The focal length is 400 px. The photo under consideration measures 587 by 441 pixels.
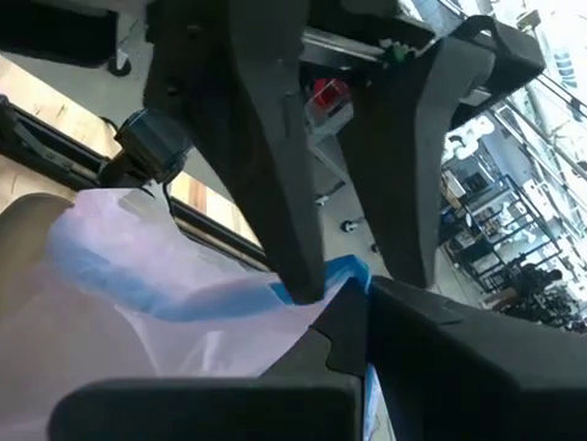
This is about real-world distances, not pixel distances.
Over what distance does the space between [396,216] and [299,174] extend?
0.04 m

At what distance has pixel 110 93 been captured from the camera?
2.17 meters

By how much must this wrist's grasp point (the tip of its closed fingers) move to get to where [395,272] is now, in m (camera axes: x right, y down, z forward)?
(0.013, -0.003, 0.016)

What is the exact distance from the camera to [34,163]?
0.52m

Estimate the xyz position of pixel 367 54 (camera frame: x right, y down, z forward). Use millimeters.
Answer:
(26, -59, 138)

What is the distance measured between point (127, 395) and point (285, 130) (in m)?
0.07

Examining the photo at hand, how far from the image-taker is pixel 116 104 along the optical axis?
215.0 cm

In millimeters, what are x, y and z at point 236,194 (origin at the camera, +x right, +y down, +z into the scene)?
(-16, -8, 117)

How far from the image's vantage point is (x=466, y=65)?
0.412 feet

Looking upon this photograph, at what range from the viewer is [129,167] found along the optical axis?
55.0 centimetres

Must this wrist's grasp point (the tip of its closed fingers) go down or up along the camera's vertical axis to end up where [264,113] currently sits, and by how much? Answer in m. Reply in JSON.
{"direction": "up", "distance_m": 0.045}

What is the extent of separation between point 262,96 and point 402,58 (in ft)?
0.21

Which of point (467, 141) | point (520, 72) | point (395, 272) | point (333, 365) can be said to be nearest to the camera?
point (333, 365)

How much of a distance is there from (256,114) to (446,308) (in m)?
0.06

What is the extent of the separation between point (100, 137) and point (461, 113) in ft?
2.03

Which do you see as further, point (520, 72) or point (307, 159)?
point (520, 72)

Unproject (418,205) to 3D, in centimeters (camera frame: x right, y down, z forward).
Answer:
(3.8, -0.5, 11.7)

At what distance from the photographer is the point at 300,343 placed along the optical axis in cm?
7.0

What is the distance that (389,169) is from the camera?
5.14 inches

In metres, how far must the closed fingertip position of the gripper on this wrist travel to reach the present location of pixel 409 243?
0.02

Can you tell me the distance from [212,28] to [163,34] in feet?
0.04

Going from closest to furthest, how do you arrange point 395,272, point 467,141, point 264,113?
point 264,113, point 395,272, point 467,141

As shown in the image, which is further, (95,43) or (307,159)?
(95,43)

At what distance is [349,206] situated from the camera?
4206 mm

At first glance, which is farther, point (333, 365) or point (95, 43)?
point (95, 43)

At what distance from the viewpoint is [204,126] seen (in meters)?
0.12

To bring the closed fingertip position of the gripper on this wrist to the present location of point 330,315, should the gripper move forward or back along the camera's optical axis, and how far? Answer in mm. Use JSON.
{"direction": "back", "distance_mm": 27}
